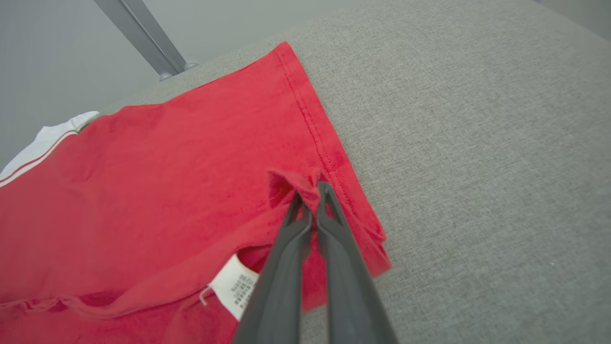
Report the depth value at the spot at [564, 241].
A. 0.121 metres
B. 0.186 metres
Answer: A. 0.121 metres
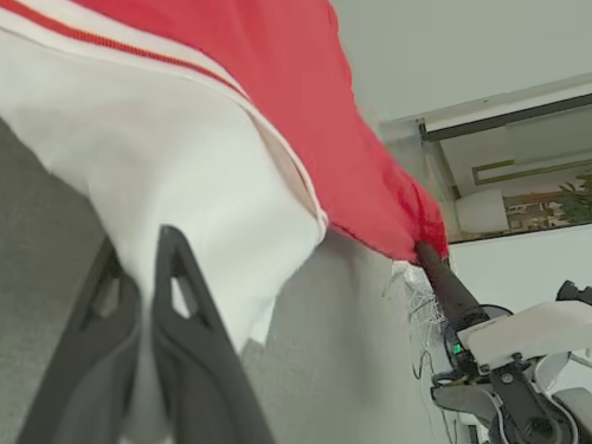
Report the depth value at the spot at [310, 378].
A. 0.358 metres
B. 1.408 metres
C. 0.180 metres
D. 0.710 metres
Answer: A. 0.358 metres
